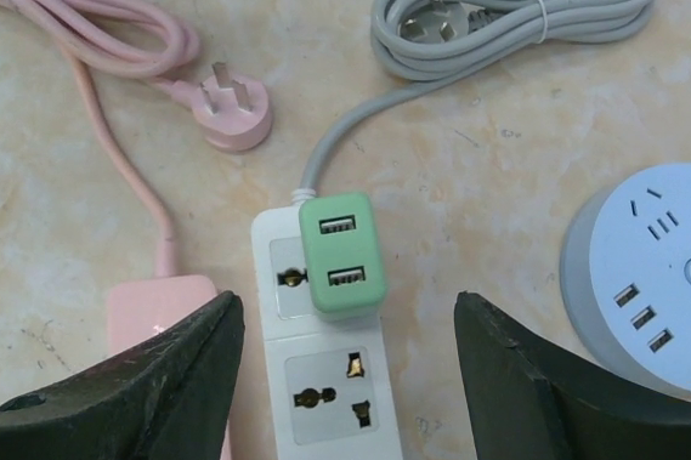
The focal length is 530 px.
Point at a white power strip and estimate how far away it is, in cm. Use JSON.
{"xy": [334, 421], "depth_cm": 20.7}
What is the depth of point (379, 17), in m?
0.243
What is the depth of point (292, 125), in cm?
26.9
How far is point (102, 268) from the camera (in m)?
0.242
